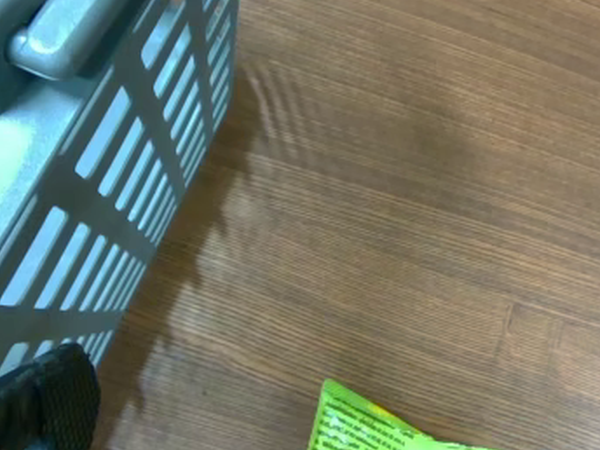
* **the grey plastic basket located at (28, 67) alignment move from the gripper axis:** 7.3 cm to the left / 4.1 cm up
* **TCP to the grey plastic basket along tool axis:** 4.4 cm
